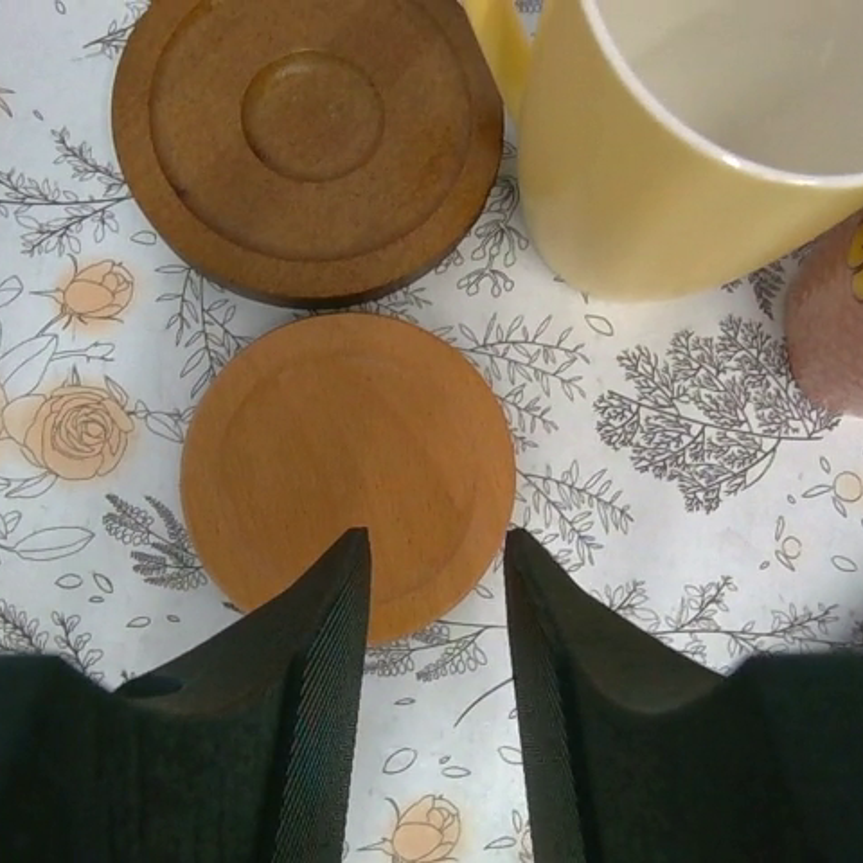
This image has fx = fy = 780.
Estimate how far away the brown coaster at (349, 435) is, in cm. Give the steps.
Actual span ≈ 8.9 cm
Edge pixels: (191, 430), (509, 514)
Span in the image = √((509 − 191)² + (514 − 430)²) = 329 px
Distance from the camera = focal length × actual span / span in the image = 780 × 8.9 / 329 = 21.1 cm
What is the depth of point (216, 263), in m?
0.209
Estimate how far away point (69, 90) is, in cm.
22.2
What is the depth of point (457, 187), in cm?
21.7
